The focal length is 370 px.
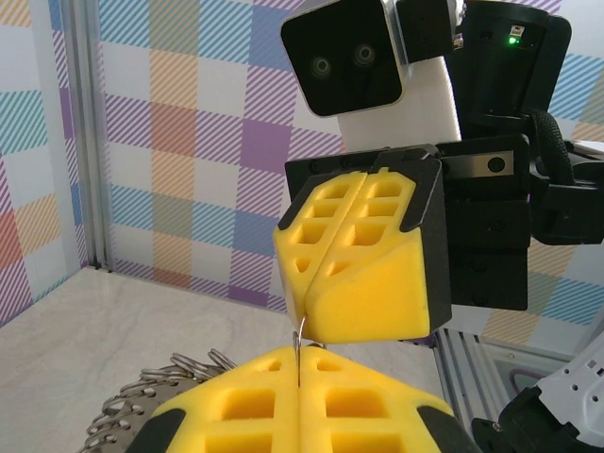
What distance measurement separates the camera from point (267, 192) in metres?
0.702

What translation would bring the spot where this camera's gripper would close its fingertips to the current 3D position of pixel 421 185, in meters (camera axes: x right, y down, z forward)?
(0.040, -0.049, 0.027)

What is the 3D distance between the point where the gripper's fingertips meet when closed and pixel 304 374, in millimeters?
18

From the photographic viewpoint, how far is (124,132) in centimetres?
70.0

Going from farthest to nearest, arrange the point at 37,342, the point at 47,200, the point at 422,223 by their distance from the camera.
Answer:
the point at 47,200 → the point at 37,342 → the point at 422,223

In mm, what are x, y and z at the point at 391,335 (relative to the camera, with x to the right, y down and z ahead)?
(27, 31, 107)

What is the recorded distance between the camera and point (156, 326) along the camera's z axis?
2.078 feet

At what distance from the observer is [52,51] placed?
596mm

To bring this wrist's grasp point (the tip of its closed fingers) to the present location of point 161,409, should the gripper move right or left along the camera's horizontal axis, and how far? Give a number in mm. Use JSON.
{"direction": "left", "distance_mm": 25}

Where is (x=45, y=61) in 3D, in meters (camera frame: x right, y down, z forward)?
(-0.402, -0.266, 0.588)

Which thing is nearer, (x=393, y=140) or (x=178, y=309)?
(x=393, y=140)

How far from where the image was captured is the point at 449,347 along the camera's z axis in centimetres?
69.4

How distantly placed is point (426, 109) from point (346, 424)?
134 mm

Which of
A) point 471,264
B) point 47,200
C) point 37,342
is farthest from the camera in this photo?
point 47,200

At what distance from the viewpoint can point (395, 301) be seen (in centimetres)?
10.4

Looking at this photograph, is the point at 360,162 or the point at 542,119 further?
the point at 542,119

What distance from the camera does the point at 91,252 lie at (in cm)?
78.8

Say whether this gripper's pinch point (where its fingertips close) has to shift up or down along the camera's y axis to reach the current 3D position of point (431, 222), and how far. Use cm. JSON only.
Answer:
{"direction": "up", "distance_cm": 3.7}

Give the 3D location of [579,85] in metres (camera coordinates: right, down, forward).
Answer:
(0.423, -0.213, 0.548)

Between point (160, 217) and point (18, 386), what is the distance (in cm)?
36.9

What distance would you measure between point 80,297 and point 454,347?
700 millimetres

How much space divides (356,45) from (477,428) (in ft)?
1.787

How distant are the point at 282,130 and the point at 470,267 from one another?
1.775 ft

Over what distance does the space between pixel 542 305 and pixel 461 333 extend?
155 mm

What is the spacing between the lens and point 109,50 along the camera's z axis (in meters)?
0.643

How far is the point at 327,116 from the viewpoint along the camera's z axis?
0.159 metres

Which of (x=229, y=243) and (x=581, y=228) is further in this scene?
(x=229, y=243)
